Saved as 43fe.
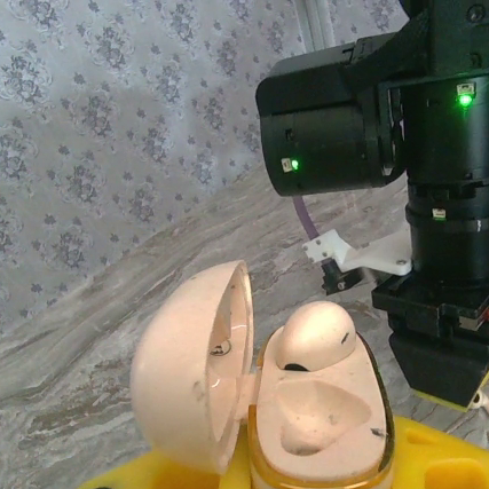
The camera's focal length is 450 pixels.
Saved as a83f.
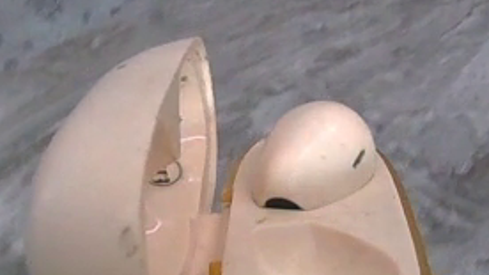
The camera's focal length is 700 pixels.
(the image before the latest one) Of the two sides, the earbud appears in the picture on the right.
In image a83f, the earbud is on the right.
